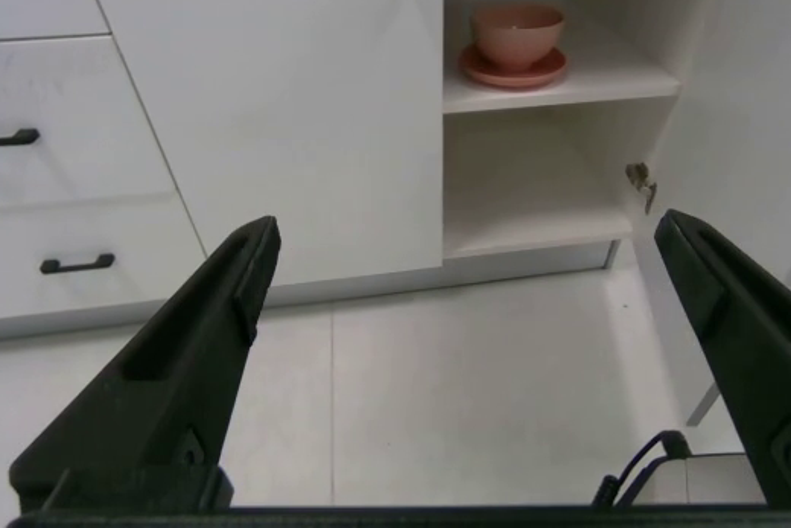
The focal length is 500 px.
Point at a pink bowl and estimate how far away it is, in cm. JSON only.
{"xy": [510, 38], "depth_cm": 71.9}
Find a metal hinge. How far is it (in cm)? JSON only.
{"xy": [639, 175], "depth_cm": 86.9}
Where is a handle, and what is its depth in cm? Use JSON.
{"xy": [28, 134], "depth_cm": 60.7}
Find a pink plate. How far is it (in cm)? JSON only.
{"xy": [479, 69], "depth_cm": 74.6}
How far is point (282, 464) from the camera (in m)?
0.723
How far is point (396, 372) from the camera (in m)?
0.837
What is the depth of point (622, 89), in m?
0.746
